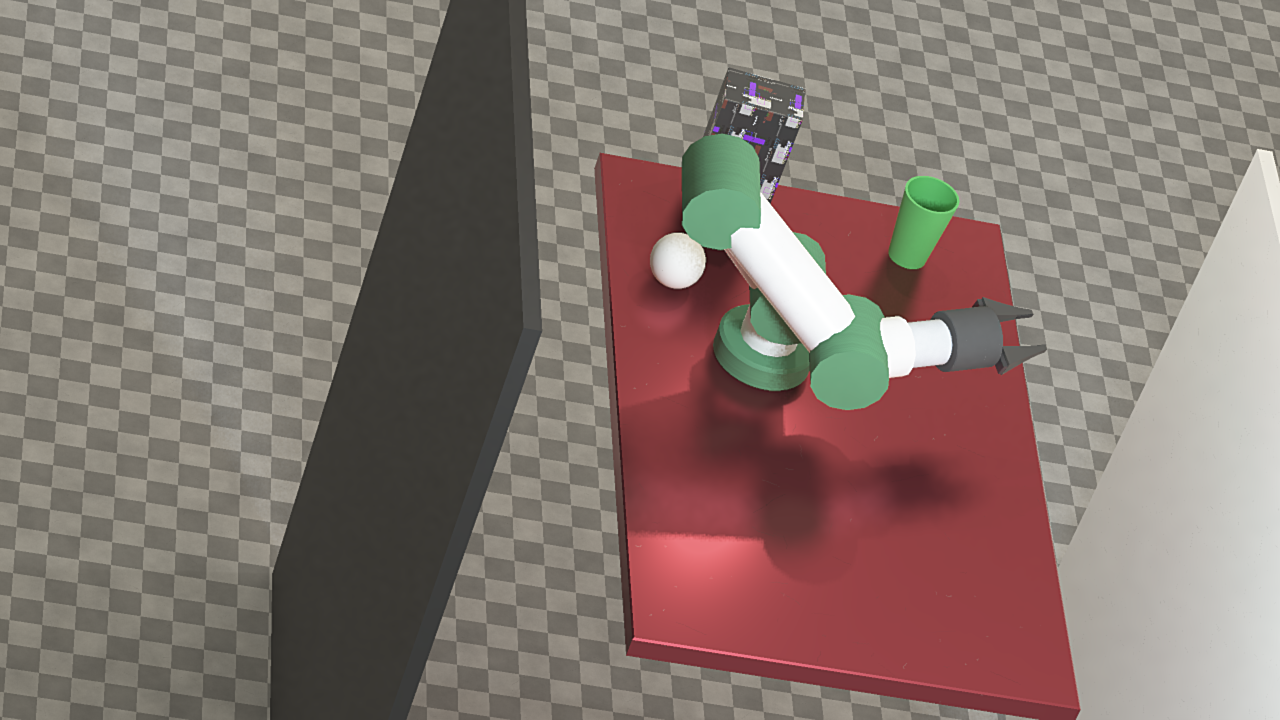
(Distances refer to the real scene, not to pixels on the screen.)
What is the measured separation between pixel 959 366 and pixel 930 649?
0.377 meters

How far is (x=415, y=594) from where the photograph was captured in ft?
16.118

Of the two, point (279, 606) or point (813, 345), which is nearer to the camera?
point (813, 345)

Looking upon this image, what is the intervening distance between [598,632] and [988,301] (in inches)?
41.10

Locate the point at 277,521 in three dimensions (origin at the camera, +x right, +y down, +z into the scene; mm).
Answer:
(-495, 220, 6071)

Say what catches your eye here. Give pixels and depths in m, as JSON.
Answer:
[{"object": "ball", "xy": [677, 260], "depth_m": 5.308}]

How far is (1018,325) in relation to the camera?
682.2 cm

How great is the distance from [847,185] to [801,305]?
185.9 cm

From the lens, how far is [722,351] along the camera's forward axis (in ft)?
17.263

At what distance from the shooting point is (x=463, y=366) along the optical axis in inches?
191.26

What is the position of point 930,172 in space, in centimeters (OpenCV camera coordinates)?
(46.0, -29.7, 704.4)

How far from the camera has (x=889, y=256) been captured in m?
5.513

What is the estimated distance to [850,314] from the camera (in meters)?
5.140

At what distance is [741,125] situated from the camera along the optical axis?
5.379m

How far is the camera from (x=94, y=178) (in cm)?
648.8

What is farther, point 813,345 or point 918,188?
point 918,188

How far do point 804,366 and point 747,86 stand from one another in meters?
0.367

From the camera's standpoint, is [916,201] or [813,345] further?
[916,201]
